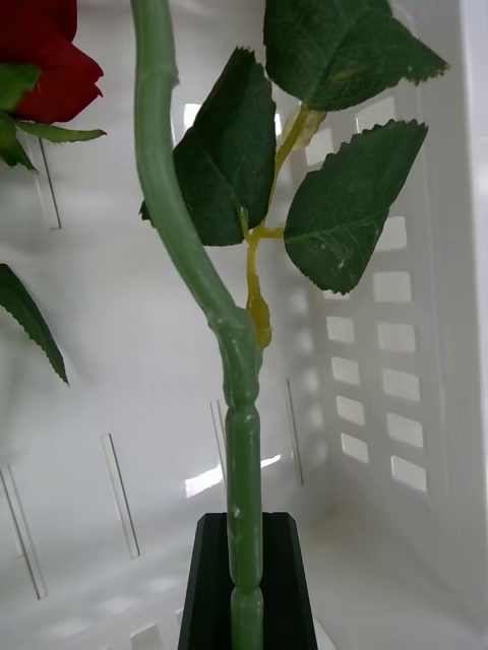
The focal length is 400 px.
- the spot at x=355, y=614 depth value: 205 mm
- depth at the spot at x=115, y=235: 193 mm
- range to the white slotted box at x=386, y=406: 211 mm
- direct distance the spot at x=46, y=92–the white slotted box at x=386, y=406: 204 mm
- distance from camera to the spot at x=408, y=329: 189 mm
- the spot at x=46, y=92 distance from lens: 133 mm
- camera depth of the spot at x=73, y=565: 202 mm
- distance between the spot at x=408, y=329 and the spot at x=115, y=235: 147 mm
